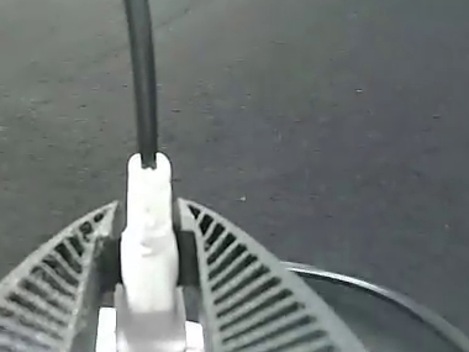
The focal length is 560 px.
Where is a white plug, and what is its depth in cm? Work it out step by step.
Location: (148, 245)
Opposite edges: (120, 262), (178, 260)
Size in pixels = sqrt((178 - 120)^2 + (262 - 260)^2) = 58 px
True size ≈ 1.2 cm
Distance = focal length * true size / size in pixels = 560 * 1.2 / 58 = 11.6 cm
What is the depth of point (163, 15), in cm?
33.7
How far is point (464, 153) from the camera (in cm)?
23.6
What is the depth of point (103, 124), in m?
0.25
